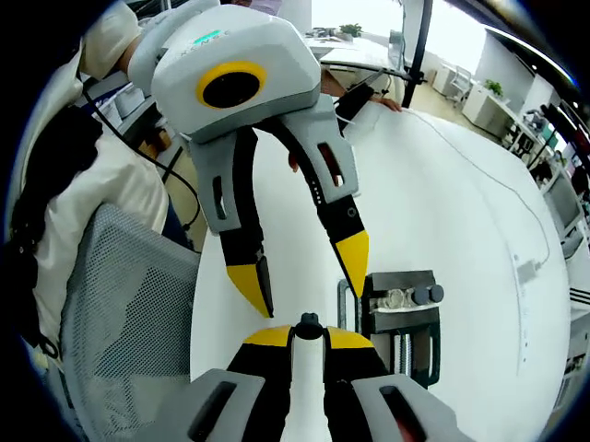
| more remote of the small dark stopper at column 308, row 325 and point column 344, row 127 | Point column 344, row 127. |
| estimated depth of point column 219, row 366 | 18 cm. |
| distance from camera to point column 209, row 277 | 23 cm. |
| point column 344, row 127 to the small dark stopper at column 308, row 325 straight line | 39 cm. |
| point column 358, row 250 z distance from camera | 12 cm. |
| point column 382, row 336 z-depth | 17 cm. |
